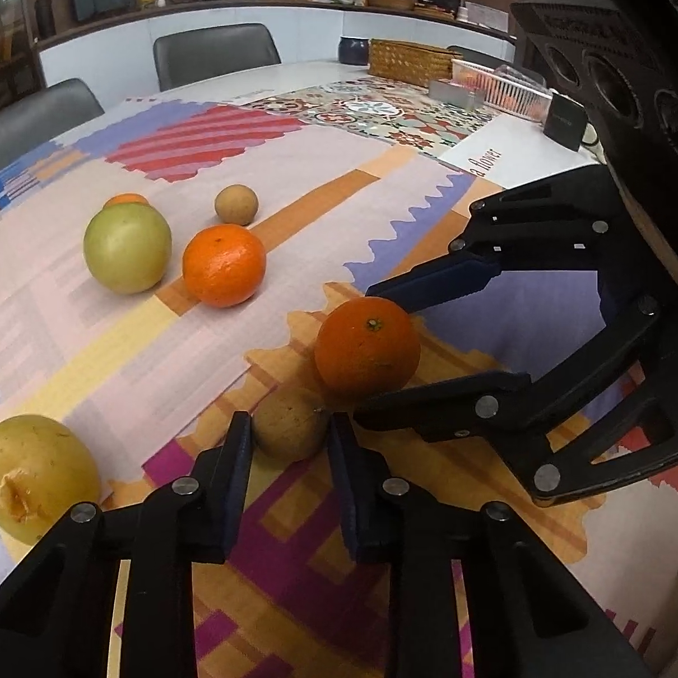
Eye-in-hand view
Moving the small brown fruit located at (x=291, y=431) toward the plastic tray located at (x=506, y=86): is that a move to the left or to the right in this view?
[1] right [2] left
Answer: [1]
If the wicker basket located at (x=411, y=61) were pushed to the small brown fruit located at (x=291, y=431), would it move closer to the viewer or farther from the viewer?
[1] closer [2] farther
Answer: [1]
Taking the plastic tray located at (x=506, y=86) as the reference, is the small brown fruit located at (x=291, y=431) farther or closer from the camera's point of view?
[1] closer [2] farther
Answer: [1]
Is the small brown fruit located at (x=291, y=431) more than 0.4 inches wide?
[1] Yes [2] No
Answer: [1]
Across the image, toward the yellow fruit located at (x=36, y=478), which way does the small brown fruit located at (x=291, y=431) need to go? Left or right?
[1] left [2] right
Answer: [1]
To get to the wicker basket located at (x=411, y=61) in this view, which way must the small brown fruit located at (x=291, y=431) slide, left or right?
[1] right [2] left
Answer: [1]
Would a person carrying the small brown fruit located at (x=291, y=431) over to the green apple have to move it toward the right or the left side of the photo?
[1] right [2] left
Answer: [2]
